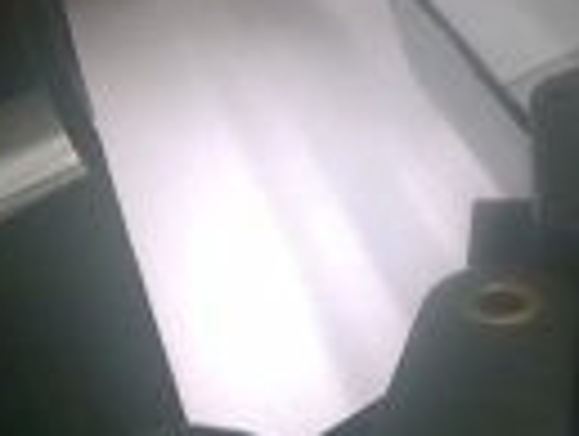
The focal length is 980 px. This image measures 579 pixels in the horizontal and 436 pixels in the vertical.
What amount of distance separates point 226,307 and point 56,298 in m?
0.148

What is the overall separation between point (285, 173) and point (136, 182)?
0.108ft

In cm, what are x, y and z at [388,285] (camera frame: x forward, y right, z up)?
(17.9, 1.8, -1.2)

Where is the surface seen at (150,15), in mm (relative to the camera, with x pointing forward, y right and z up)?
(258, -34, 51)

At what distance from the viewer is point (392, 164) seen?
198 mm

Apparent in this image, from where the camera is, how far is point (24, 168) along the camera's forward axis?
124.3cm

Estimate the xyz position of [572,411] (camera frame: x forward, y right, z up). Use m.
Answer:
(0.060, 0.017, -0.012)

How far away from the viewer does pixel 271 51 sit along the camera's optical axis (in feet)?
0.768

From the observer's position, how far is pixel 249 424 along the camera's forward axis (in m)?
0.171

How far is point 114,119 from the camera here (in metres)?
0.236

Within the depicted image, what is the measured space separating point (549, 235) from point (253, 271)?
11.8 centimetres

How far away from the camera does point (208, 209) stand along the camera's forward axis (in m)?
0.207

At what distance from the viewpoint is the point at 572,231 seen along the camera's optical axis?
0.077m

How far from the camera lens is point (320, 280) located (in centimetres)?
18.6

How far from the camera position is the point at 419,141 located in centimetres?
20.0

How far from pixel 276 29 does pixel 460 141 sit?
0.211ft
